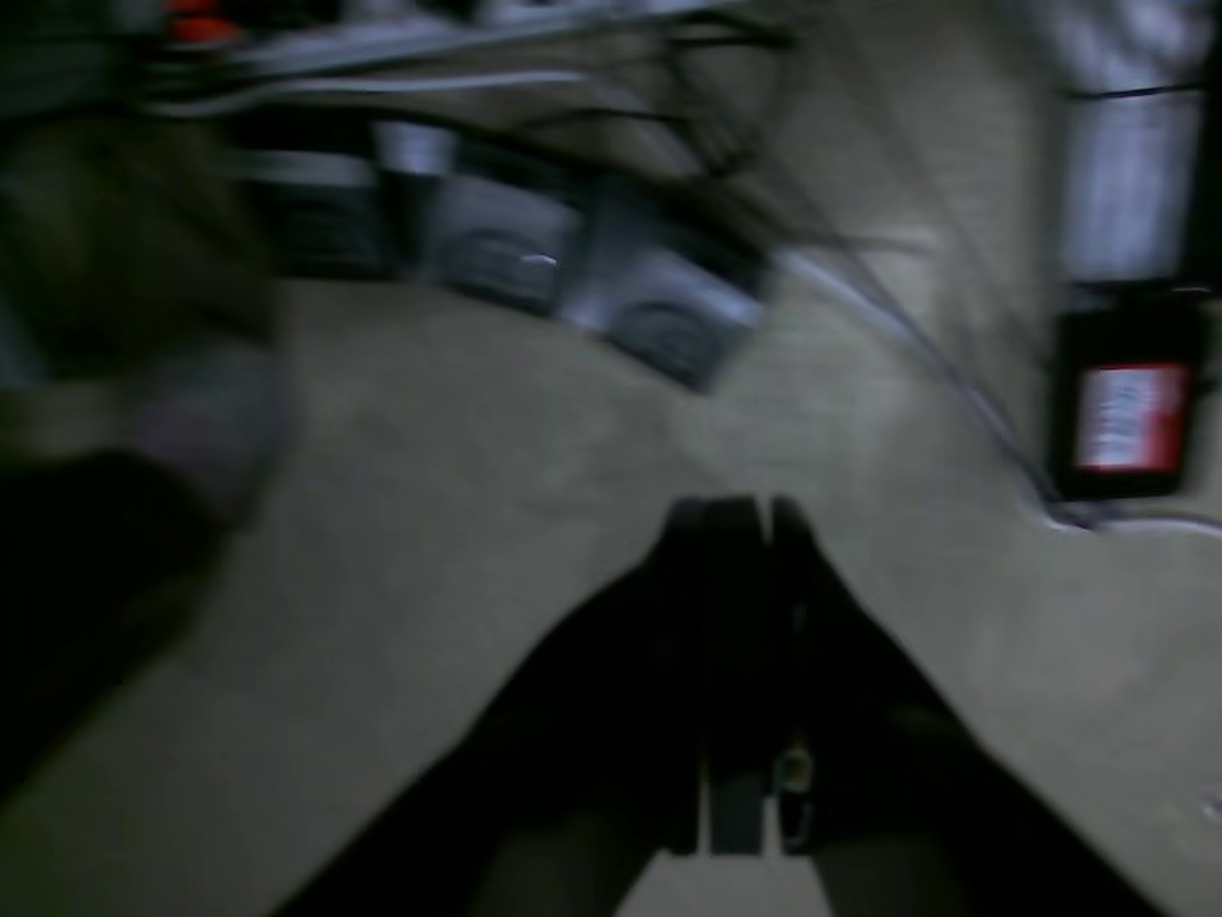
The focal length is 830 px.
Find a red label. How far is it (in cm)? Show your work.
Position in the image: (1132, 395)
Edge pixels: (1127, 471), (1134, 366)
Size in the image = sqrt((1134 - 1127)^2 + (471 - 366)^2) = 105 px
Real size ≈ 7.1 cm
Distance from the camera = focal length * real size / size in the image = 830 * 7.1 / 105 = 56.1 cm
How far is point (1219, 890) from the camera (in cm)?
92.9
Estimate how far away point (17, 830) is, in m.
1.078
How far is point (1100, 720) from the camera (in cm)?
81.5
